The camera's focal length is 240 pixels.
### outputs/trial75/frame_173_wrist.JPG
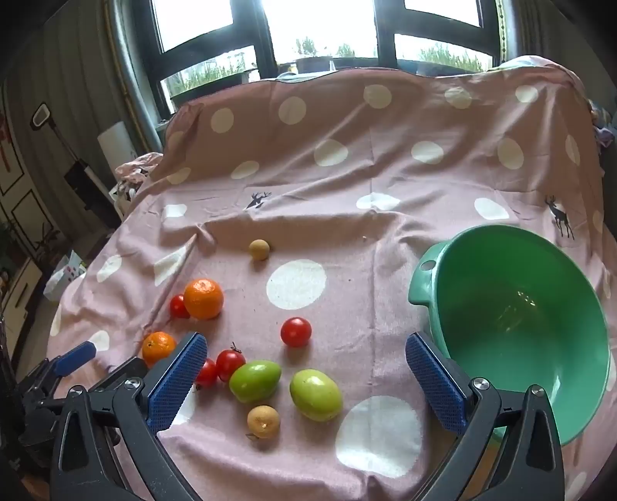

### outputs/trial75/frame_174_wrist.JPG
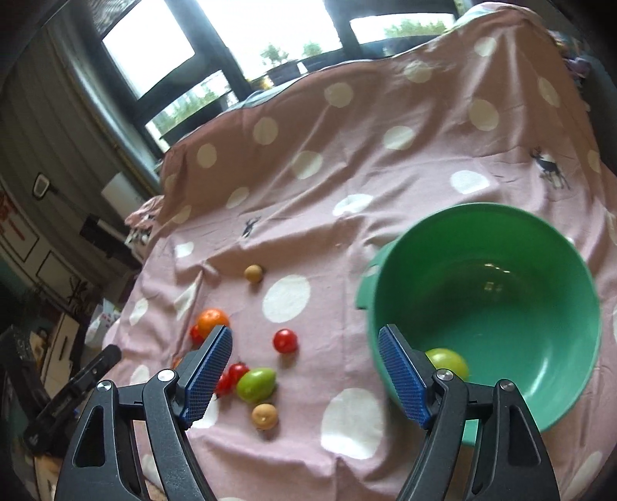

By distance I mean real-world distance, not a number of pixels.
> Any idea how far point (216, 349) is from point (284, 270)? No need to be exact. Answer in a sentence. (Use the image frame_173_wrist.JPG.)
I'd say 12 centimetres.
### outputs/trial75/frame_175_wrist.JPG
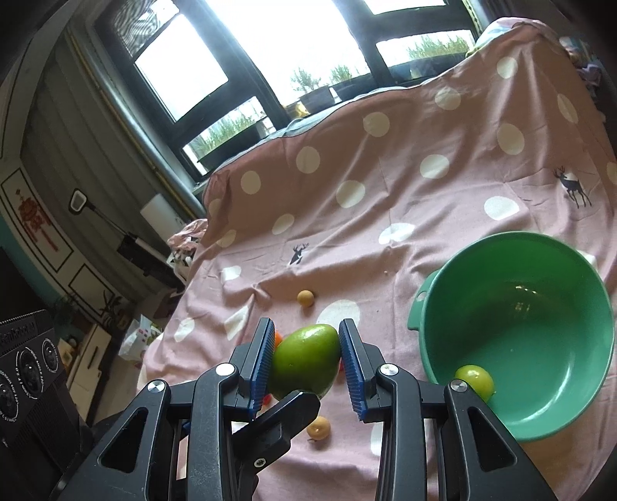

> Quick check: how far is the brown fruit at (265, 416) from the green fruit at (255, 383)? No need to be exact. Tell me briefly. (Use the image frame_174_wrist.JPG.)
approx 4 centimetres
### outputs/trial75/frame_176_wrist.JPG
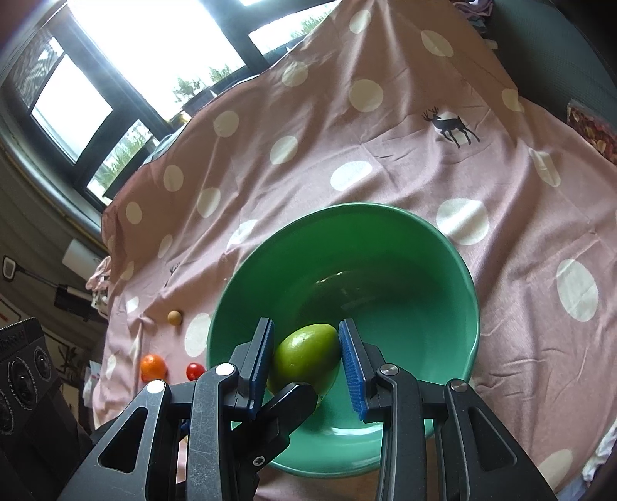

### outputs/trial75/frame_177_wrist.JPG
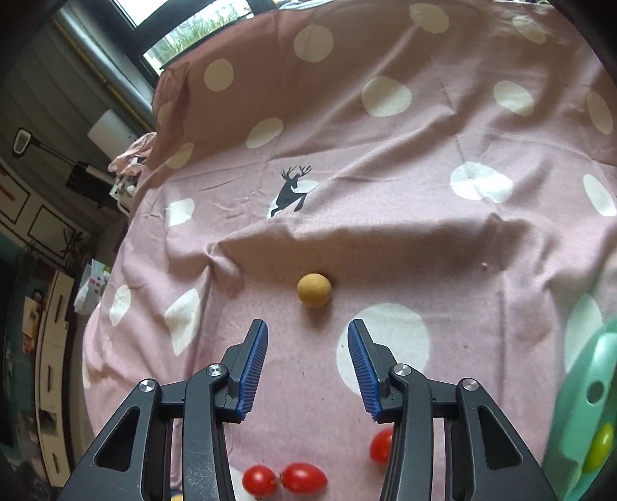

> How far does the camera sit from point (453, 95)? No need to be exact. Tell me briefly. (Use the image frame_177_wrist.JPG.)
20 centimetres, roughly.
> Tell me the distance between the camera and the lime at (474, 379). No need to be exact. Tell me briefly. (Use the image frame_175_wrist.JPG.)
Roughly 15 centimetres from the viewpoint.
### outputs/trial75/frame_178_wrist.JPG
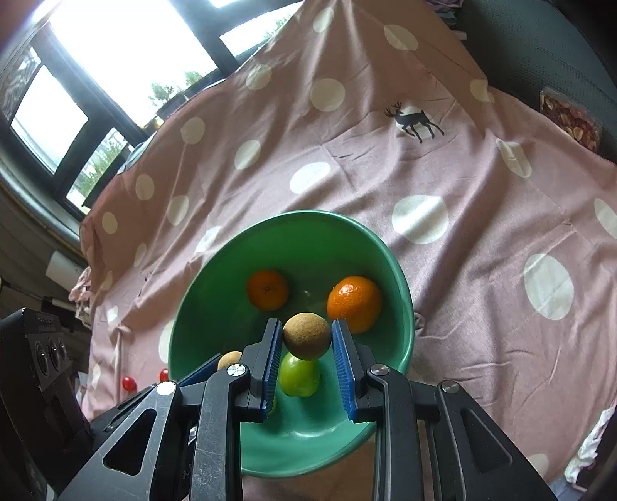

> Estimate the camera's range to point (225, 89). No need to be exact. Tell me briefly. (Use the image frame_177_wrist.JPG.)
33 centimetres or so.
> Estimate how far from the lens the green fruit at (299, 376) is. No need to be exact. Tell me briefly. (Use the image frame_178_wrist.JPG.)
17 centimetres from the camera.
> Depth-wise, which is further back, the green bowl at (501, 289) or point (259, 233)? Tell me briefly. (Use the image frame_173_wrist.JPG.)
Point (259, 233).
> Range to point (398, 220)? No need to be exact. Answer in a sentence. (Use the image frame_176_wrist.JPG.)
The camera is 17 centimetres from point (398, 220).
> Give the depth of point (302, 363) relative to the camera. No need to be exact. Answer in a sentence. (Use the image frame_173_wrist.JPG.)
Point (302, 363) sits about 20 centimetres away.
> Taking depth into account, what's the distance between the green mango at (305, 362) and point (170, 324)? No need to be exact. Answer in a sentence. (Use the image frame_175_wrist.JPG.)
That's roughly 58 centimetres.
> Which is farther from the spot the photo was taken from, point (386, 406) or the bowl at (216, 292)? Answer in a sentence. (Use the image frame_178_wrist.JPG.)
That would be the bowl at (216, 292).
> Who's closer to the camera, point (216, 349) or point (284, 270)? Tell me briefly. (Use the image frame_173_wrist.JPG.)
Going with point (216, 349).
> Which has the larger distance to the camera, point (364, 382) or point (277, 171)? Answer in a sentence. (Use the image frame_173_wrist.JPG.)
The farther one is point (277, 171).
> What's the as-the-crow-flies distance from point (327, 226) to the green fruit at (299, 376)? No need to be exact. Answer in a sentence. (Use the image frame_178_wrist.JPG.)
That's roughly 12 centimetres.
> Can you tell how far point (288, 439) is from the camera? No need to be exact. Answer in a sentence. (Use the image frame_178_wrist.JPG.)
It's 16 centimetres away.
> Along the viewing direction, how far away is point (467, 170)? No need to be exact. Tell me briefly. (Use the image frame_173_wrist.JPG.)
Approximately 36 centimetres.
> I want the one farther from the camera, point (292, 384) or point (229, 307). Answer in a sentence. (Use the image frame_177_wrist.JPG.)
Point (229, 307) sits farther back.
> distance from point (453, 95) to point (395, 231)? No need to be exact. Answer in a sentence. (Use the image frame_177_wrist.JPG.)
I'd say 23 centimetres.
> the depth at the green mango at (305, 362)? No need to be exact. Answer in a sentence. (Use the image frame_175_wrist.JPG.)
The camera is 10 centimetres from the green mango at (305, 362).
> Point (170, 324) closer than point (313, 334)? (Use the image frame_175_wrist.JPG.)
no
